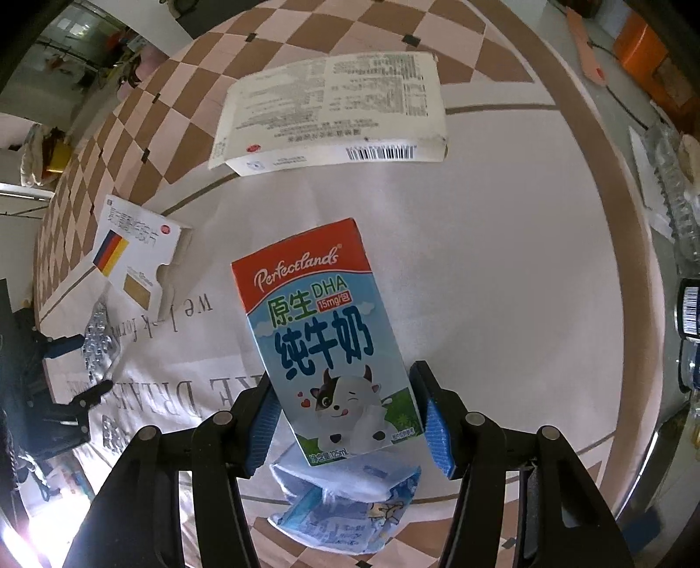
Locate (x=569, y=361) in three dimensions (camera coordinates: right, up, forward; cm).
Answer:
(14.4, -4.3, 13.4)

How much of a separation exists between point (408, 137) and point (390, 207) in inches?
1.76

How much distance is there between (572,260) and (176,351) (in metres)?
0.298

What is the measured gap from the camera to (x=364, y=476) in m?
0.122

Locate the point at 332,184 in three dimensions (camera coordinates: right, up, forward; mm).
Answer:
(-12, 71, 159)

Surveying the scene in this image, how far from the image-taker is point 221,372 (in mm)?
175

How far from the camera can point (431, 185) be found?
147mm

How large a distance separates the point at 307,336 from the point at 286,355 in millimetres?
11

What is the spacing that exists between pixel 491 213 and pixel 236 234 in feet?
0.545

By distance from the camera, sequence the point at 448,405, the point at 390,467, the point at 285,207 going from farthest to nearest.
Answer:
the point at 285,207, the point at 390,467, the point at 448,405

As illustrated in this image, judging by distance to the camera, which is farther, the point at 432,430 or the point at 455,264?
the point at 455,264

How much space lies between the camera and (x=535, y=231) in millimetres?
136

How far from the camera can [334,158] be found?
0.156 m

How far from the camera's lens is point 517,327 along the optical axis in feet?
0.457

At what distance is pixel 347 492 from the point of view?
121 millimetres

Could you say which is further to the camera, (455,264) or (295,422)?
(455,264)

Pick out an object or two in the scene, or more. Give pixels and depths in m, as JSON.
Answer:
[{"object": "crushed blue carton", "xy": [345, 506], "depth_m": 0.129}, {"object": "striped box", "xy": [135, 254], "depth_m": 0.190}, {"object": "large cream box", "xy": [332, 109], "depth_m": 0.144}]

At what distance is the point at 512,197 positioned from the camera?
13.8 cm
